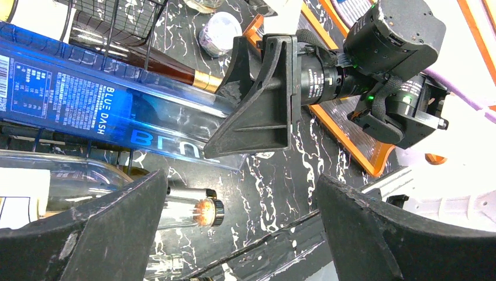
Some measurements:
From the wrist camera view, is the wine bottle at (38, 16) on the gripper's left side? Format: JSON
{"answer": true}
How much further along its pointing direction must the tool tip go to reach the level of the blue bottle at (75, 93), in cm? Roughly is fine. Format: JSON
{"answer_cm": 7}
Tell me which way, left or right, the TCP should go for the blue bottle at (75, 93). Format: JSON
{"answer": "left"}
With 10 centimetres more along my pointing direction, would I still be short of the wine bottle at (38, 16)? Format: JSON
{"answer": true}
